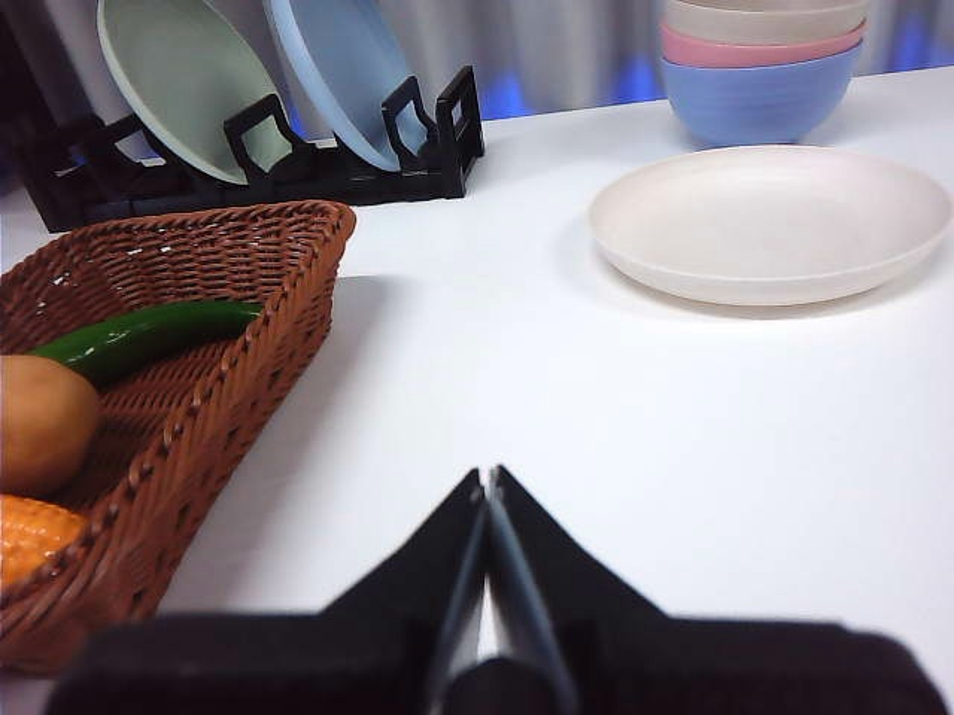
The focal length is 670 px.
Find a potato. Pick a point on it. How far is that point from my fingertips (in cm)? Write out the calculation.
Where the fingertips would meet: at (488, 484), depth ≈ 13.4 cm
Potato: at (51, 405), depth ≈ 27.1 cm
Forward = object depth − fingertip depth = 27.1 − 13.4 = 13.7 cm
Right of the fingertips ≈ -17.5 cm
Down from the fingertips ≈ -0.6 cm
Distance = √(forward² + right² + down²) = √(13.7² + (-17.5)² + (-0.6)²) = 22.2 cm
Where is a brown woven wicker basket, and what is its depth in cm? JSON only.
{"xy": [184, 420], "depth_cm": 24.3}
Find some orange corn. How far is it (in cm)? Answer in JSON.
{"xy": [38, 529], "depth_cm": 23.8}
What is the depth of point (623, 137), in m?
0.66
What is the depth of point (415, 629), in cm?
6.3
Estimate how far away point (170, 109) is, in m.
0.59
